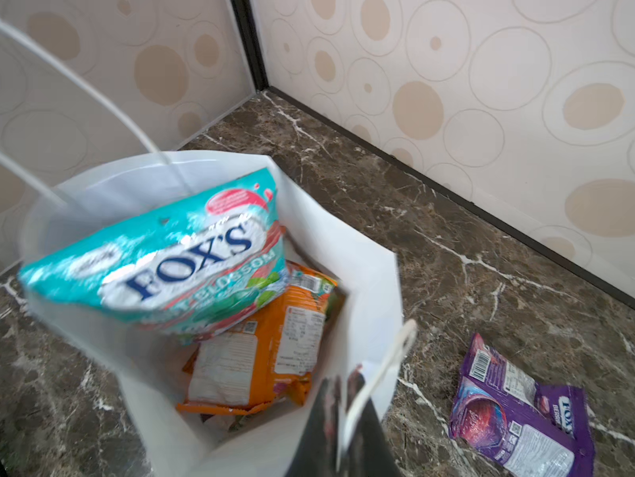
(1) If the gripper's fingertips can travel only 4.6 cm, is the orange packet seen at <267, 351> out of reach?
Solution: Yes.
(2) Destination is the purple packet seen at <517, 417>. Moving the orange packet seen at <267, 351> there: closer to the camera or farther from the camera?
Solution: Farther.
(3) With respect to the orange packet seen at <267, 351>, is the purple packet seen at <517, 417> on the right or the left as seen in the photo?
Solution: Right.
